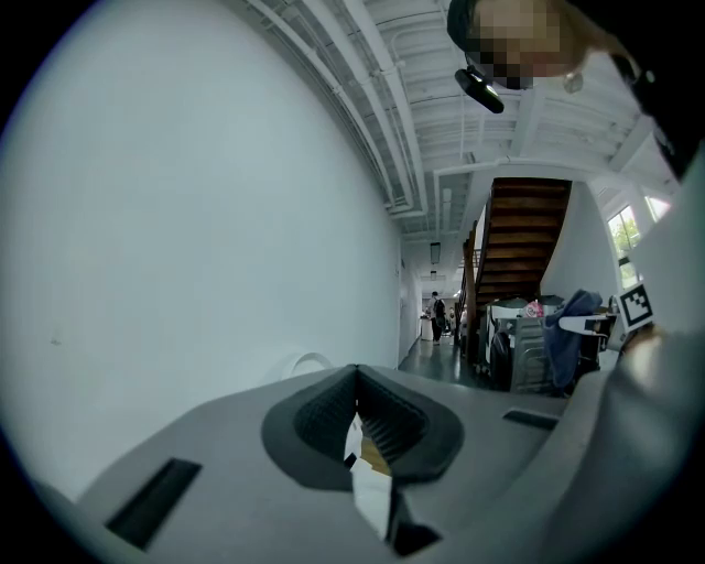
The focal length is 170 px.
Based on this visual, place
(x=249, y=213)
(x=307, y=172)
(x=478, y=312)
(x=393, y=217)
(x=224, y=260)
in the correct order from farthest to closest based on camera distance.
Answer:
(x=478, y=312)
(x=393, y=217)
(x=307, y=172)
(x=249, y=213)
(x=224, y=260)

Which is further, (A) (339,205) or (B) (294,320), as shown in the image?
(A) (339,205)

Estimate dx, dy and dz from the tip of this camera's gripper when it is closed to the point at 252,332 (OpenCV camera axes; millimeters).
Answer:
(-330, 104, 377)

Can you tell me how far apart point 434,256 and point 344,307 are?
3.19 meters

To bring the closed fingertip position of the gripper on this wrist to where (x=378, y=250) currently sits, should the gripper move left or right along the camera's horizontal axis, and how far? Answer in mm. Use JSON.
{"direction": "right", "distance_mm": 269}

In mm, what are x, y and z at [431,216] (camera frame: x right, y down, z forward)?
(1238, -1054, 2345)

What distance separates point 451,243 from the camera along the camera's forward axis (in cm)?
312.9

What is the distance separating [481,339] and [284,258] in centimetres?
272.8

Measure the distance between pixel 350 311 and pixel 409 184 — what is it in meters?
1.52

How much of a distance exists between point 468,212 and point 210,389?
3.07 m

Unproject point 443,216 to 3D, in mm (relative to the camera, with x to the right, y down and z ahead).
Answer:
(1378, -1019, 2221)

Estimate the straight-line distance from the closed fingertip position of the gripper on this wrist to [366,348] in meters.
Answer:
1.31

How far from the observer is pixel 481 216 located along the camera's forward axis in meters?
2.20

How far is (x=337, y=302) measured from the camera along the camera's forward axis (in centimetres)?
97.1

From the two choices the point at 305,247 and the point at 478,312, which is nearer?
the point at 305,247

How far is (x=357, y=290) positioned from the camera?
1.22 meters

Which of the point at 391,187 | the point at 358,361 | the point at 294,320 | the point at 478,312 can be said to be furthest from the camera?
the point at 478,312

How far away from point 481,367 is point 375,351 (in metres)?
1.81

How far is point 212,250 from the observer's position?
15.01 inches

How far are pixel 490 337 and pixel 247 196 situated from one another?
2.70 m

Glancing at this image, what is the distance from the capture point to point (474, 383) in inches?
64.32

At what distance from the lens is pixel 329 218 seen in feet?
3.02

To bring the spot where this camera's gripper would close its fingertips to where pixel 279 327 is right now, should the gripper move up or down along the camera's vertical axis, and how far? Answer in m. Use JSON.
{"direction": "down", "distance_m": 0.112}

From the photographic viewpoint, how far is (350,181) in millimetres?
1179

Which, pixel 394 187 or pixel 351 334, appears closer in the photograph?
pixel 351 334

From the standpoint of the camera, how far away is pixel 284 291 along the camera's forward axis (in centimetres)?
62.3

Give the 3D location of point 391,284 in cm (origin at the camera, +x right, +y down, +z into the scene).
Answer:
(52.1, 1.0, 213.5)
